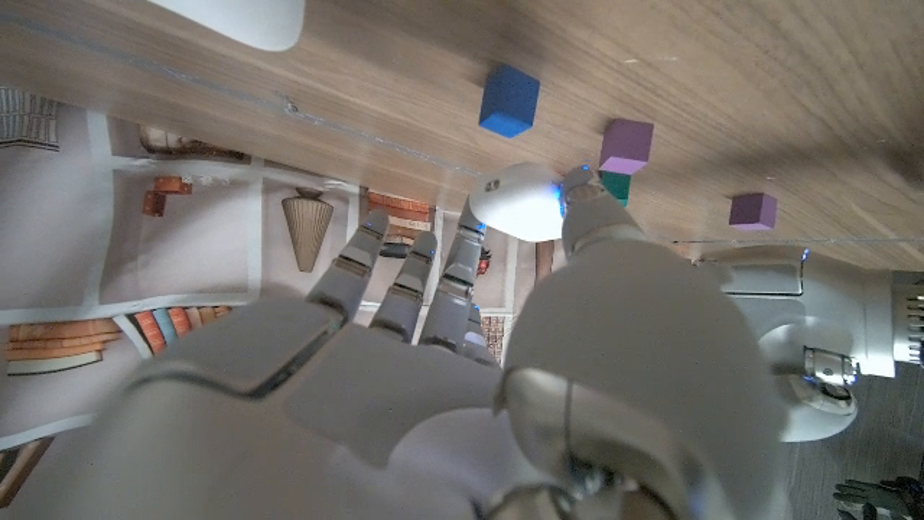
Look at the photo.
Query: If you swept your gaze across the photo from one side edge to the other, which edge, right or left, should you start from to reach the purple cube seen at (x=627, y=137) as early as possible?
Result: right
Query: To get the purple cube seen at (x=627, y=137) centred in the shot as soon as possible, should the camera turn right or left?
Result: right
